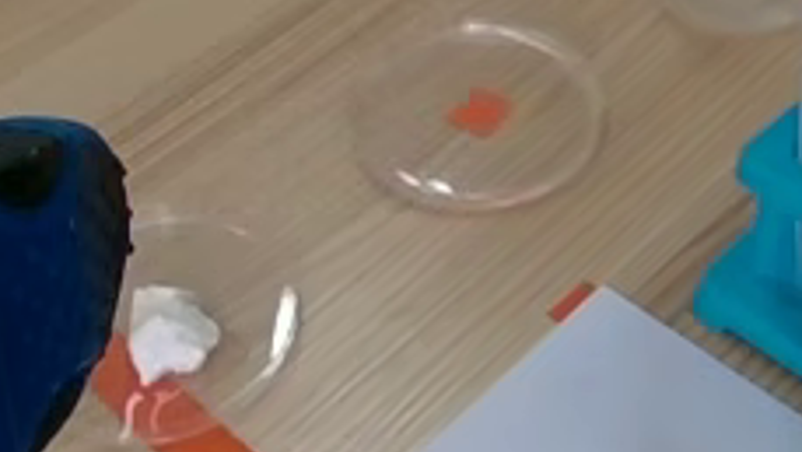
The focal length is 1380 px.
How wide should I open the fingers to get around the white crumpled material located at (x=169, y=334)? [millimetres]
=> 26 millimeters
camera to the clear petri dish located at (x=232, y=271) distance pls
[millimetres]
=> 456 millimeters
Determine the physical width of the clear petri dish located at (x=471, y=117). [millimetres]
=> 92 millimeters
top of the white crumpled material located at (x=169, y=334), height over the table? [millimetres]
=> 16 millimeters
